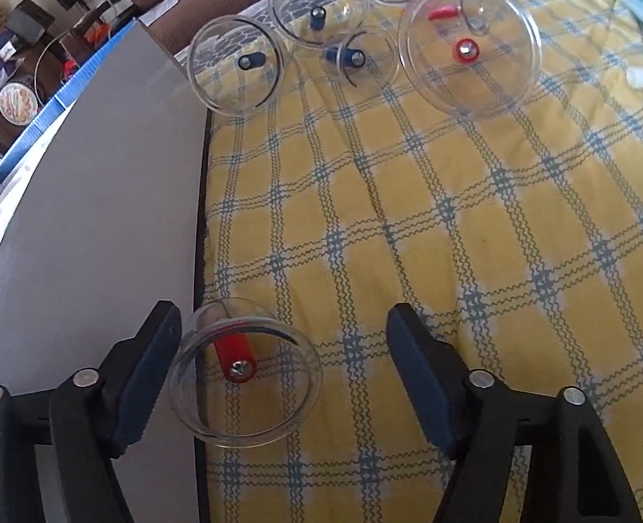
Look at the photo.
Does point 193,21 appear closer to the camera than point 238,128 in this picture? No
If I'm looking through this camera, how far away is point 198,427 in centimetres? 13.1
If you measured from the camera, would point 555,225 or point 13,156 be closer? point 555,225
